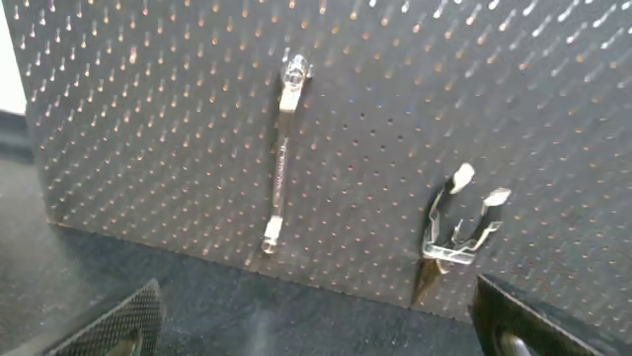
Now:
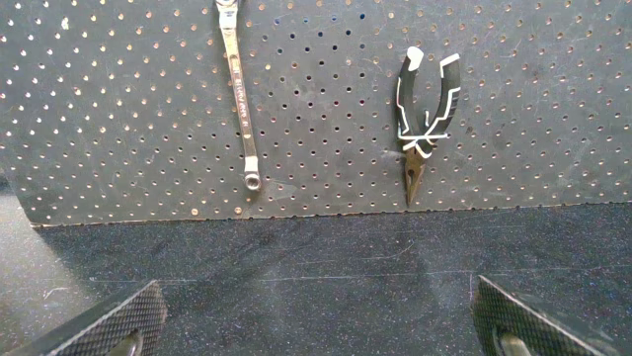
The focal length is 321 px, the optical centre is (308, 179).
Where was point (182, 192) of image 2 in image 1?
[197, 231]
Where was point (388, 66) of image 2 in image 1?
[431, 178]
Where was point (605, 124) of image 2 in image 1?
[628, 286]
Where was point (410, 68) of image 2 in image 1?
[453, 191]
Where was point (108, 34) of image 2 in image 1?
[169, 78]
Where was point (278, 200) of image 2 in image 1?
[288, 264]
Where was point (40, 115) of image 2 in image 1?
[86, 130]
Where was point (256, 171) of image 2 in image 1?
[274, 237]
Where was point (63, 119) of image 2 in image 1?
[105, 139]
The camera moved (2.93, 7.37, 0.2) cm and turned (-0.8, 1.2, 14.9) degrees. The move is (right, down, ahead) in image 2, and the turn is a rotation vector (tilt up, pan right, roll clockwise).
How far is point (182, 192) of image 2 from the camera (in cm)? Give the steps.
In image 1: (197, 231)
Lens distortion: small
Corrected for the turn = (197, 231) rotated by (0.8, -1.2, -14.9) degrees = (206, 255)
Parallax in y = 255 - 192 = 63 px
Pixels from centre = 255 - 179 = 76 px
Depth = (focal length · move down - pixels from centre · move ahead) / parallax = (321 · 7.37 - 76 · 0.2) / 63 = (2365.77 - 15.2) / 63 = 2350.57 / 63 = 37.3 cm
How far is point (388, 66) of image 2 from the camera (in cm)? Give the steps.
In image 1: (431, 178)
Lens distortion: small
Corrected for the turn = (431, 178) rotated by (0.8, -1.2, -14.9) degrees = (419, 143)
Parallax in y = 143 - 66 = 77 px
Pixels from centre = 143 - 179 = -36 px
Depth = (focal length · move down - pixels from centre · move ahead) / parallax = (321 · 7.37 - (-36) · 0.2) / 77 = (2365.77 - (-7.2)) / 77 = 2372.97 / 77 = 30.8 cm
